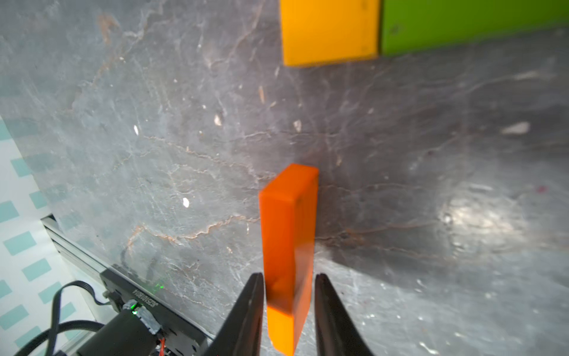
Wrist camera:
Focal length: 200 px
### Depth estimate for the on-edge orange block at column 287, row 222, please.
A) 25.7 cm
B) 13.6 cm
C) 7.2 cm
C)

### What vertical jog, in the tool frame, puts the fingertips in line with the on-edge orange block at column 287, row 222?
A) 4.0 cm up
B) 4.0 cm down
A)

